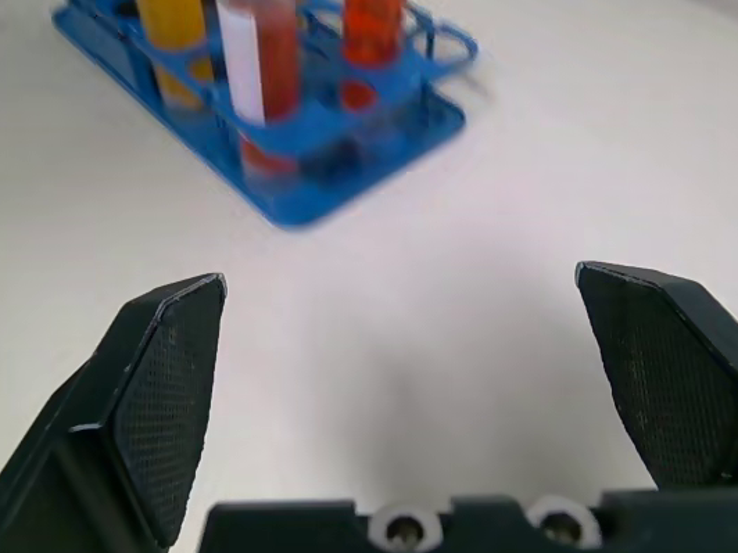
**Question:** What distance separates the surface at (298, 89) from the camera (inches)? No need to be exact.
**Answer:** Roughly 9in.

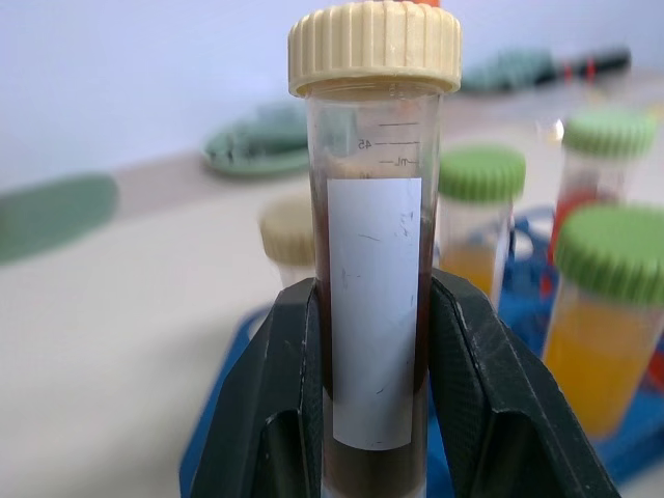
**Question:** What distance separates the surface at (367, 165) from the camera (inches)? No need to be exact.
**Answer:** Roughly 3in.

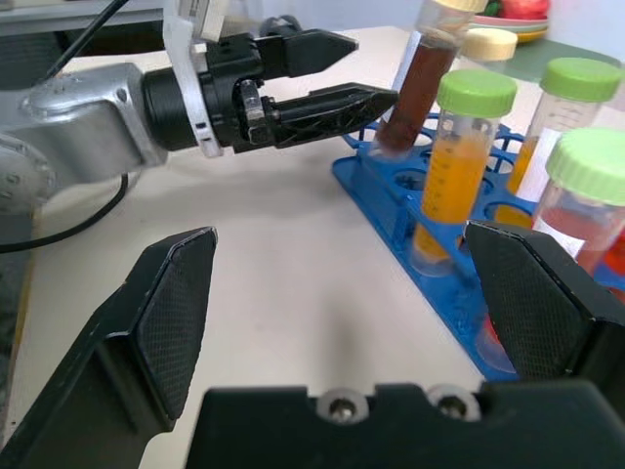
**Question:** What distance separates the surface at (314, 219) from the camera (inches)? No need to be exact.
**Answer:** Roughly 12in.

